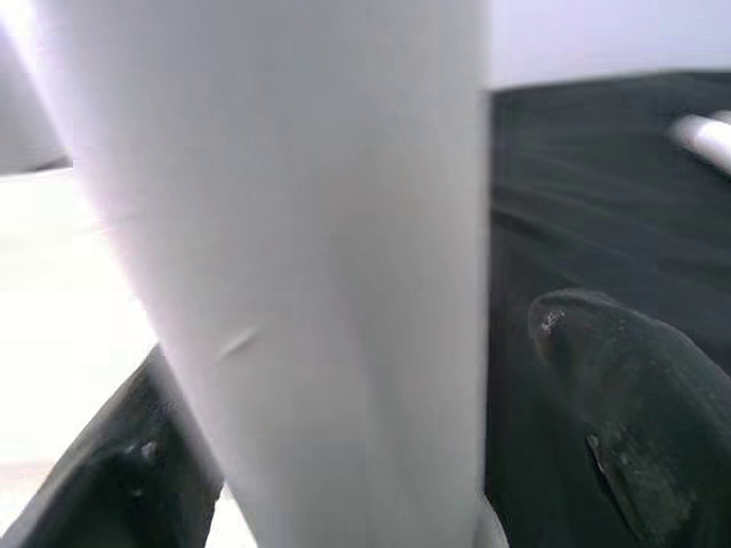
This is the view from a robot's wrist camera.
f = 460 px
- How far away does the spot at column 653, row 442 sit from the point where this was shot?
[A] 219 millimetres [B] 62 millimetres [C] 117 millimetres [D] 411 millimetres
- B
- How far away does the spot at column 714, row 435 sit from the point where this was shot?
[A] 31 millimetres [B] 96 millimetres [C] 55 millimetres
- C
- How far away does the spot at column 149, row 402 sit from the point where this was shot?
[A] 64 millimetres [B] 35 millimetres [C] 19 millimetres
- A
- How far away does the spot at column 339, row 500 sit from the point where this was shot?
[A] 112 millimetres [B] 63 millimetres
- B
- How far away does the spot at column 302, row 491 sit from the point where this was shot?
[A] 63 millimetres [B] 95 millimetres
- A
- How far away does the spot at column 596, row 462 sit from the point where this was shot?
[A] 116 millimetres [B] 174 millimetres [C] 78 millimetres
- C
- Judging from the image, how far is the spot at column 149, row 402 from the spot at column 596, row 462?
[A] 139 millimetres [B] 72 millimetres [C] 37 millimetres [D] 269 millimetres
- B
